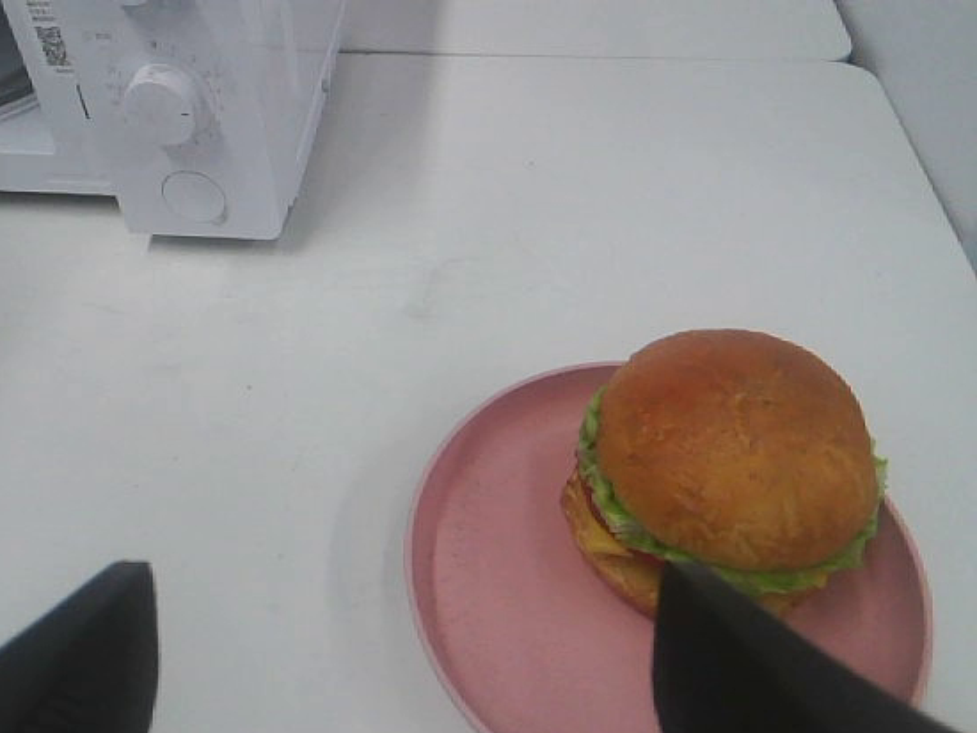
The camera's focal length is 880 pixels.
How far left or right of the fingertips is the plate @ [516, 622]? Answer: 1.9 in right
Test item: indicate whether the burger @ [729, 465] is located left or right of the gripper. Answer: Right
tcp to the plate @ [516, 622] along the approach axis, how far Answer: Approximately 8.4 in
